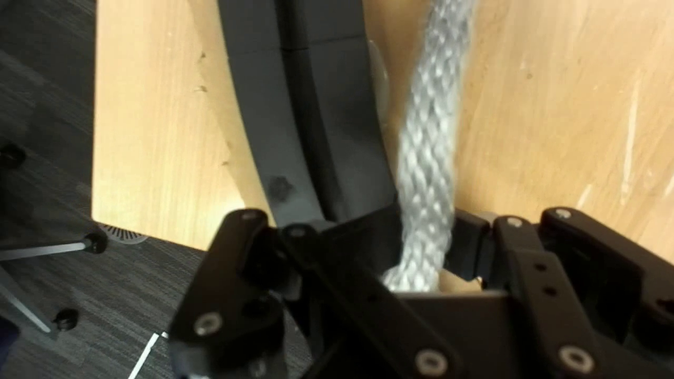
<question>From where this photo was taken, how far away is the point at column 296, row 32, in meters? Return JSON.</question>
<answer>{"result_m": 0.17}</answer>
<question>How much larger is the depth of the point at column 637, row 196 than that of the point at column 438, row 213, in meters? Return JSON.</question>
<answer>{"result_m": 0.11}</answer>
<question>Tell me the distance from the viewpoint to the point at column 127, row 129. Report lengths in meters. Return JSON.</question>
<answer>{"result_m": 0.27}</answer>
